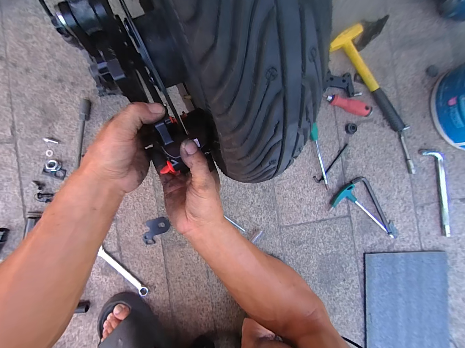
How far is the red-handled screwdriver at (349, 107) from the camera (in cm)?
54.4
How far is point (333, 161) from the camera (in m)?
0.55
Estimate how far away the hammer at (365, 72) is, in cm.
55.3
